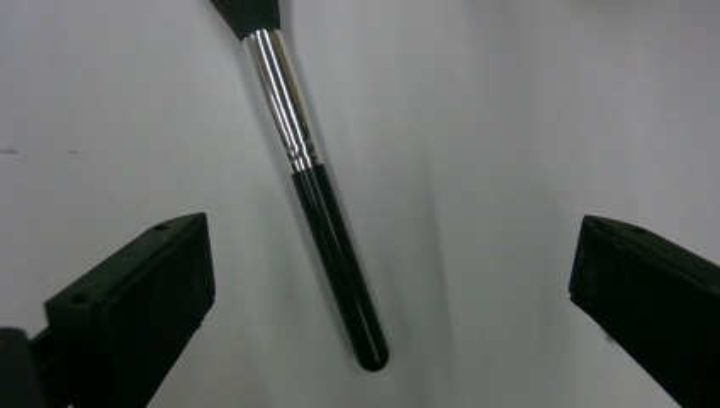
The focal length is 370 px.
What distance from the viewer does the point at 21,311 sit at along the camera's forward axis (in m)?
0.119

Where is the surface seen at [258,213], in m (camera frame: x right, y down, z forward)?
(-0.035, 0.003, 0.128)

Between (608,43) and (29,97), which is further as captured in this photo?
(608,43)

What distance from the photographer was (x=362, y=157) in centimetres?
13.2

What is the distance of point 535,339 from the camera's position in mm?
143

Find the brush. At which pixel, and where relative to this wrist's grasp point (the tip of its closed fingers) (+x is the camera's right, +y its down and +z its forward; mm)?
[313, 181], offset (-23, -16, 5)

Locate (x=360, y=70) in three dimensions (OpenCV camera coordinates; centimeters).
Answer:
(0.1, -4.8, 13.2)

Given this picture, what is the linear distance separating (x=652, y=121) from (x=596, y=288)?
10.1cm

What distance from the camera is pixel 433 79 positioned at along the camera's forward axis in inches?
5.31

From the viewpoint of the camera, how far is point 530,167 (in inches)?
5.50

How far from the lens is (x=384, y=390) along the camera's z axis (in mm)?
136

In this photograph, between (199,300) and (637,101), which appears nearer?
(199,300)

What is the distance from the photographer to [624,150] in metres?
0.144

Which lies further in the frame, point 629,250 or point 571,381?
point 571,381

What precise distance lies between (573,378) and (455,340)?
5.3 cm

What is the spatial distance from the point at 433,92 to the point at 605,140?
0.071 m

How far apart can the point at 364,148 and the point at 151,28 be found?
8.2cm

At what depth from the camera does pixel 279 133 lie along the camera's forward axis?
11.9cm
